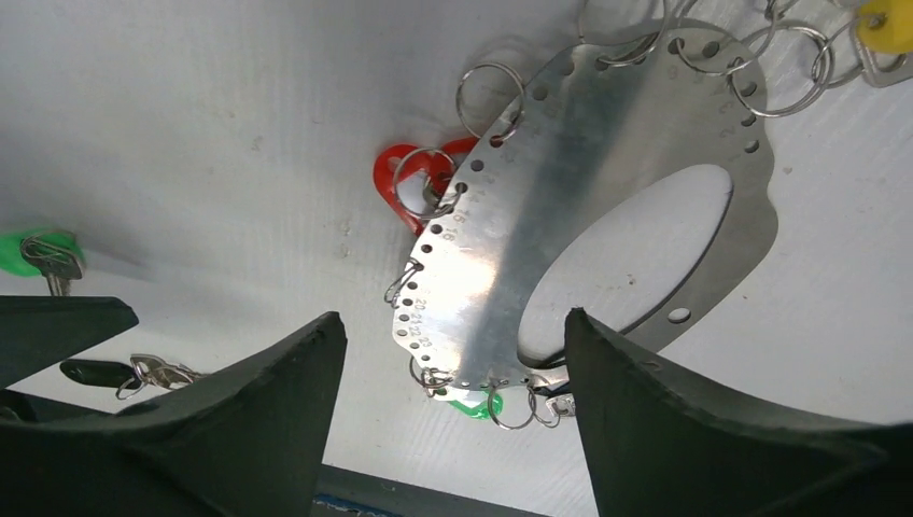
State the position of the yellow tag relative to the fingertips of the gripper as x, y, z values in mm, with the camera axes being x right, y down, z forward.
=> [110, -75, -32]
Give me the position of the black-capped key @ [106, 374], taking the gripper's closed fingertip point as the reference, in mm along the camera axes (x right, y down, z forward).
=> [-199, 46, 113]
